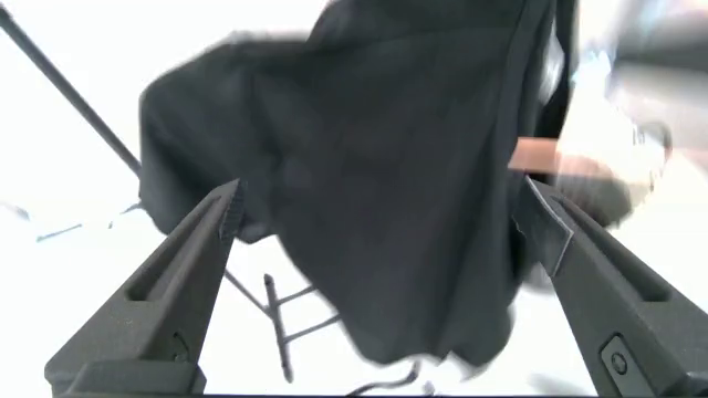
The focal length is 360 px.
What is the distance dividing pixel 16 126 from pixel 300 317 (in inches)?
48.99

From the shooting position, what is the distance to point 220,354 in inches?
47.80

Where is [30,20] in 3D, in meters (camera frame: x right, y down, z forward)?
(-0.977, -0.554, 1.071)

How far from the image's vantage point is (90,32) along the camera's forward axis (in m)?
1.14

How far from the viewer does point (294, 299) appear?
50.91 inches

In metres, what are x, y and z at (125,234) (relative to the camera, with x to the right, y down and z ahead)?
(-1.047, 0.151, 1.639)

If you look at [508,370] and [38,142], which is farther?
[38,142]

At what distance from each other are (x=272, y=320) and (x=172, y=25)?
1.07 metres

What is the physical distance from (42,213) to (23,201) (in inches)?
3.84

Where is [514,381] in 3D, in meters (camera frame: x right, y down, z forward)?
(0.452, 0.499, 0.986)

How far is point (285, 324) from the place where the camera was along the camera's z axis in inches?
48.85

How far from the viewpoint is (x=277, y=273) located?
1.38 meters

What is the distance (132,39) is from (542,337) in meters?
1.63

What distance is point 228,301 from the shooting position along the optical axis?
133.4 cm

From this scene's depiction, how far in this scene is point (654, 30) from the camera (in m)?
1.36

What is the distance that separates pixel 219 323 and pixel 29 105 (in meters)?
1.03

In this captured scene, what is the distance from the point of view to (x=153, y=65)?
50.85 inches

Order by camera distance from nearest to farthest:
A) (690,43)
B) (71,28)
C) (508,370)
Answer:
(508,370) < (71,28) < (690,43)

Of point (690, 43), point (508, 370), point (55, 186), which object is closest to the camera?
point (508, 370)

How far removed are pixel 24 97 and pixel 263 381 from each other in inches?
50.42

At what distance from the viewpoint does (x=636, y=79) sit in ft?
4.81

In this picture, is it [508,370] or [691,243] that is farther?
[691,243]
